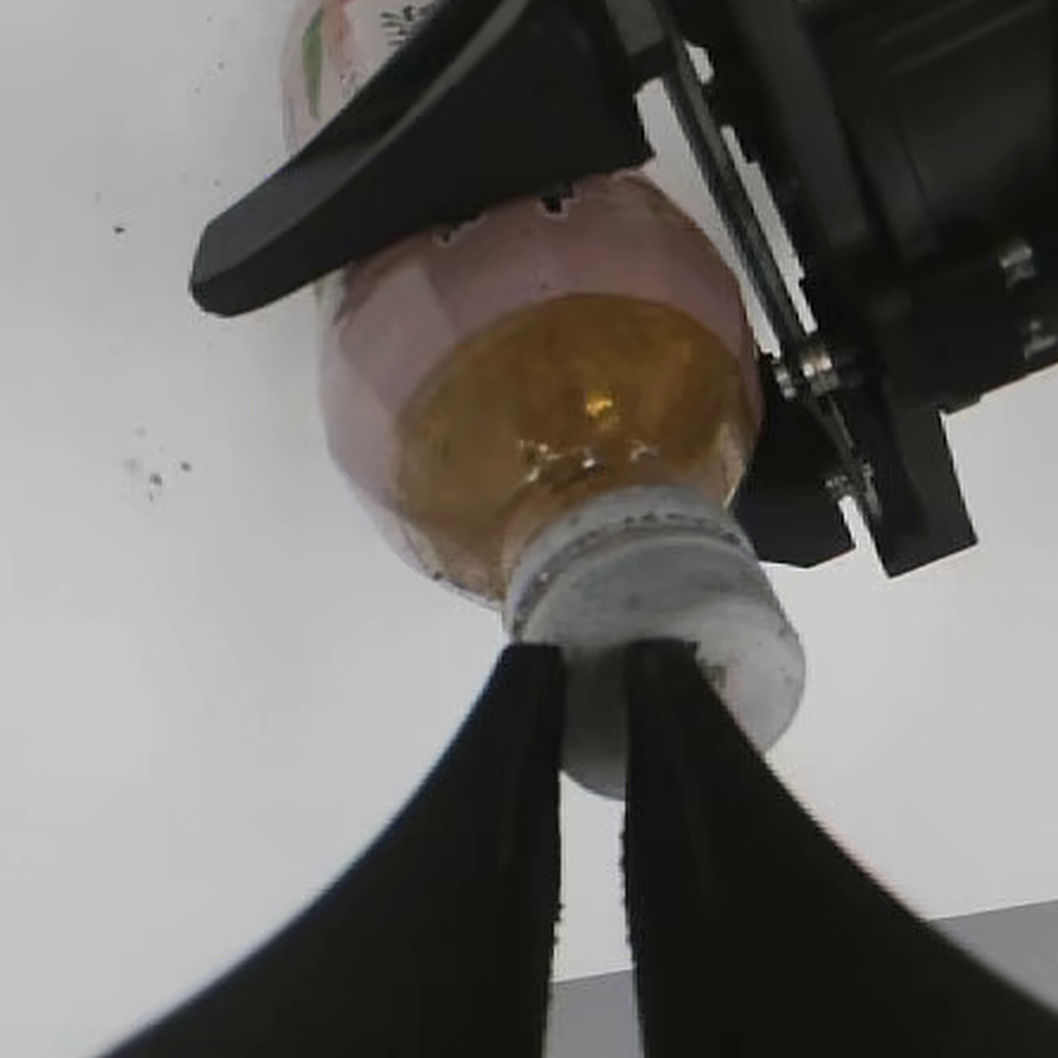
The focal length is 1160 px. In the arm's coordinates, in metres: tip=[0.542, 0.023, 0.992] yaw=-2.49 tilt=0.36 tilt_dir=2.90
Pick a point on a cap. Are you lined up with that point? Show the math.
Cap: pixel (666, 633)
Going straight down, the gripper lands at: (601, 736)
Error right in the picture ≈ 0.008 m
Error up in the picture ≈ 0.013 m
Picture right, in the arm's axes = (cos(yaw), sin(yaw)) = (cos(-2.49), sin(-2.49)) = (-0.795, -0.606)
Picture up, in the arm's axes = (-sin(yaw), cos(yaw)) = (0.606, -0.795)
Move = error right × picture right + error up × picture up = 0.008 × (-0.795, -0.606) + 0.013 × (0.606, -0.795) = (0.002, -0.015) m
Goal = tip + move = (0.542, 0.023) + (0.002, -0.015) = (0.544, 0.008) m
Distance to move = √(0.002² + (-0.015)²) = 0.015 m
Lined up (within 0.02 m)? 0.015 < 0.02, so yes
